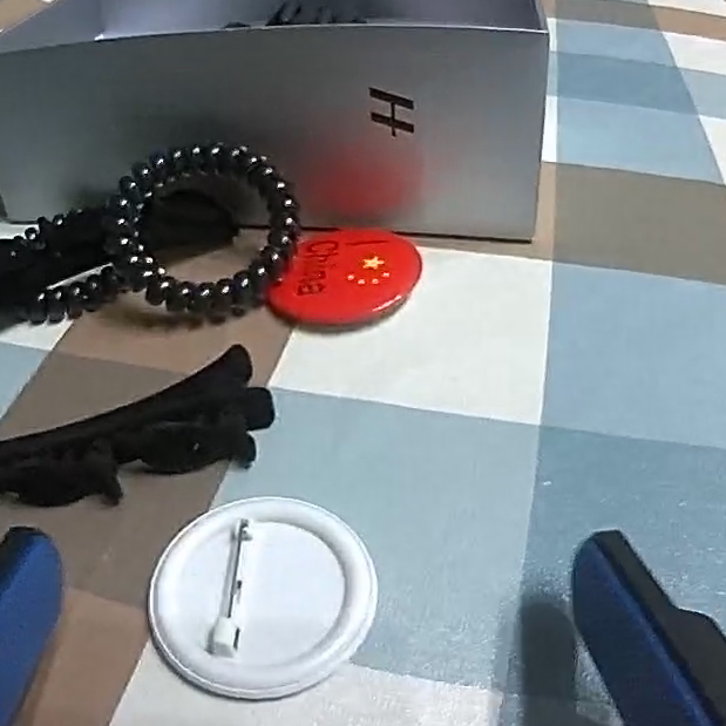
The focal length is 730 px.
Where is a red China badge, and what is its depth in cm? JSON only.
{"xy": [348, 277], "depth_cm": 18.9}
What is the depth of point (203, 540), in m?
0.14
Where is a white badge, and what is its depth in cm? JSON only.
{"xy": [263, 603], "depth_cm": 12.6}
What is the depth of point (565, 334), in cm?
17.6
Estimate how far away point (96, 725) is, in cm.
11.0
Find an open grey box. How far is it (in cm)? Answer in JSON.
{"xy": [266, 113], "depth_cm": 19.7}
